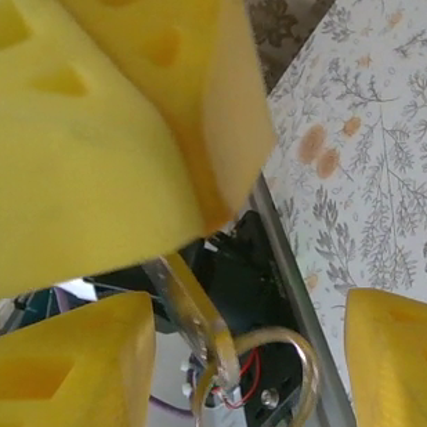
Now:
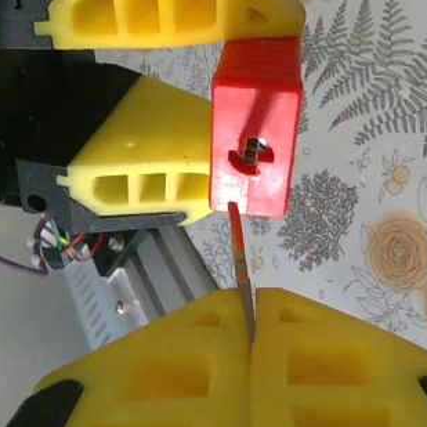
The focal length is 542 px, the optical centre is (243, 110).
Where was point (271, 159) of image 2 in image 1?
moved
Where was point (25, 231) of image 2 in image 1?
[183, 350]
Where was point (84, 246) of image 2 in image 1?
[237, 390]
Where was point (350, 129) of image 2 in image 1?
out of view
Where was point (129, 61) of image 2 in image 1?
[305, 183]
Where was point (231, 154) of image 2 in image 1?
moved
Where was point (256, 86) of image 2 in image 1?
moved
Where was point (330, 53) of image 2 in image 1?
out of view
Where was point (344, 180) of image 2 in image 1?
out of view
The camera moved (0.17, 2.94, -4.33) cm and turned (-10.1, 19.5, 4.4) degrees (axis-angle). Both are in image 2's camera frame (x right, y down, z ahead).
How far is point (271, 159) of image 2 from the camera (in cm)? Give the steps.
In image 1: it moved, so can't triangulate
Depth by eye ≈ 12.7 cm
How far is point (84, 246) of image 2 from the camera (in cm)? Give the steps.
In image 1: (237, 390)
Lens distortion: small
Without the rotation = (237, 390) rotated by (10.1, -19.5, -4.4) degrees = (70, 296)
Disparity in y = 296 - 246 = 50 px
Pixels from centre = 296 - 110 = 186 px
Depth = (focal length × move down - pixels from centre × move ahead) / disparity = (542 × 2.94 - 186 × (-4.33)) / 50 = (1593.48 - (-805.38)) / 50 = 2398.86 / 50 = 48.0 cm
